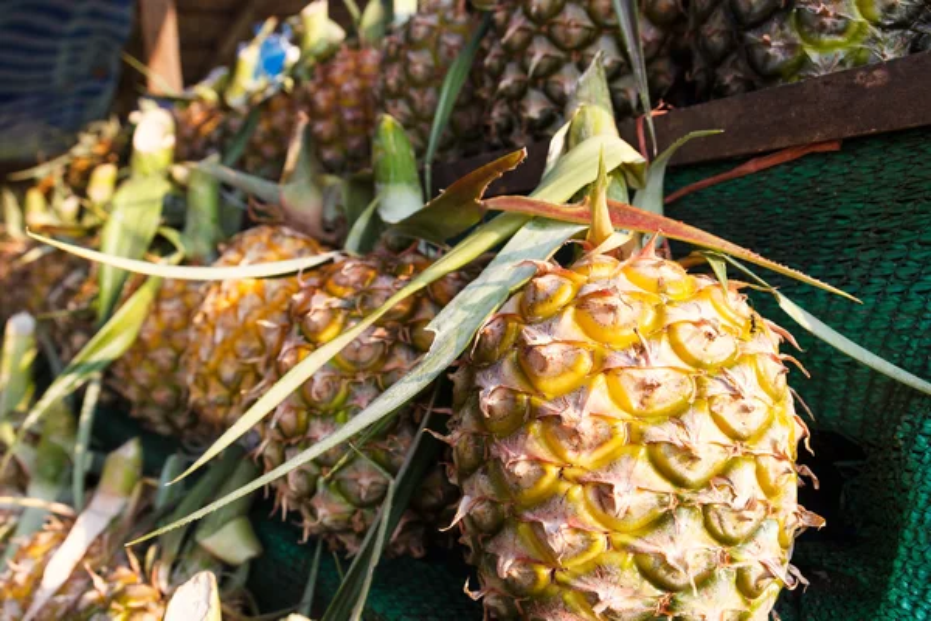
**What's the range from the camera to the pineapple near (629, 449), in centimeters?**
Roughly 40.6 centimeters.

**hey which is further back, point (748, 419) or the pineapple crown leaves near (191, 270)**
The pineapple crown leaves near (191, 270).

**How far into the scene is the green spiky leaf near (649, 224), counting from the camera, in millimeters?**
Roughly 449 millimeters.

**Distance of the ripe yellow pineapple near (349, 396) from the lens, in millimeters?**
Roughly 512 millimeters.

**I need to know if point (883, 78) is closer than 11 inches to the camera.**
No.

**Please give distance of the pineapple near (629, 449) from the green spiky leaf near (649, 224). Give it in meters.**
Roughly 0.091 meters.

